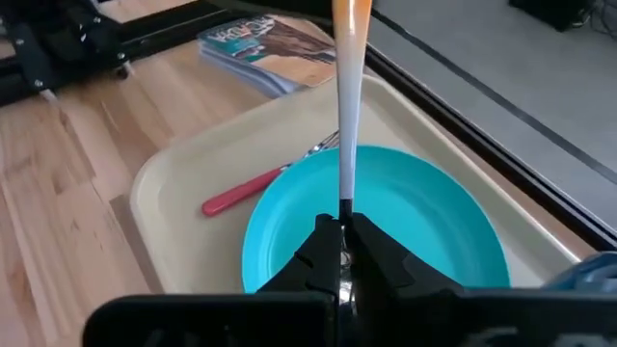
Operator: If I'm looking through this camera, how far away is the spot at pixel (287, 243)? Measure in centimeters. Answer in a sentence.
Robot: From the lens, the spot at pixel (287, 243) is about 32.3 cm away.
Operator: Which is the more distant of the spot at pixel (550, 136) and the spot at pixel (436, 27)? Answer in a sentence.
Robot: Of the spot at pixel (550, 136) and the spot at pixel (436, 27), the camera is farther from the spot at pixel (436, 27).
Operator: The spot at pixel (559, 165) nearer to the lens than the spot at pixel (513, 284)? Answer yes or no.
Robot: no
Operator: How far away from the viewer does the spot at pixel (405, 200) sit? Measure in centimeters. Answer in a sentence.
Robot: The estimated depth of the spot at pixel (405, 200) from the camera is 36.1 cm.
